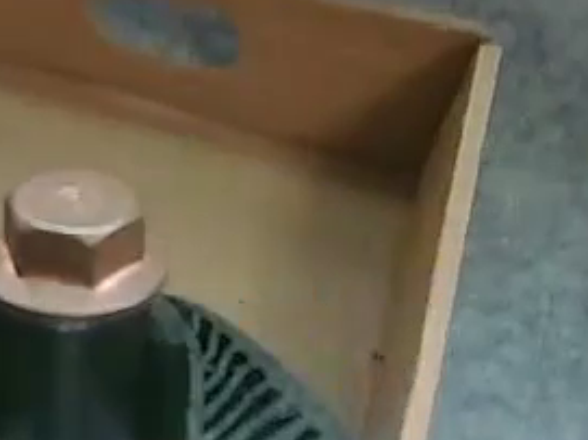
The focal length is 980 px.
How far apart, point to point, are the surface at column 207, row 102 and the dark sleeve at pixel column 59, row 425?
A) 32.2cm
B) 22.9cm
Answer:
B
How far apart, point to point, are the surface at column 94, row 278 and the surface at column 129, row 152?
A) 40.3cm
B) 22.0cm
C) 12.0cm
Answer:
B
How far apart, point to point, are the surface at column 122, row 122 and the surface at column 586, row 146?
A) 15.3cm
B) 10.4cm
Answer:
A
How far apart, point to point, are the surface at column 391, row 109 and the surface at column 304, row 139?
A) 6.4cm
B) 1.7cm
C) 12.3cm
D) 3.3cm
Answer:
D
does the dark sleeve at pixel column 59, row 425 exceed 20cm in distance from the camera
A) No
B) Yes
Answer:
A
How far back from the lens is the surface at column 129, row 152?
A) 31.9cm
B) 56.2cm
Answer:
A
